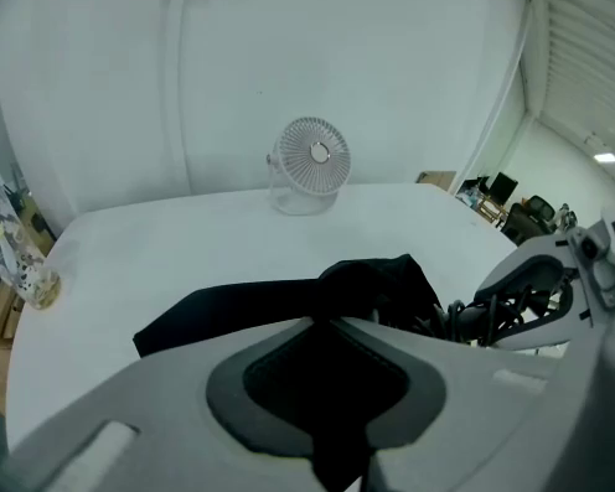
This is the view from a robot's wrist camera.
farther from viewpoint the spot at x=412, y=243 vs the spot at x=463, y=295 = spot at x=412, y=243
farther from viewpoint the spot at x=417, y=176 vs the spot at x=196, y=96 = spot at x=417, y=176
farther from viewpoint the spot at x=212, y=268 vs the spot at x=440, y=247 = spot at x=440, y=247
camera-to-spot at x=254, y=76 distance (millimeters) = 292
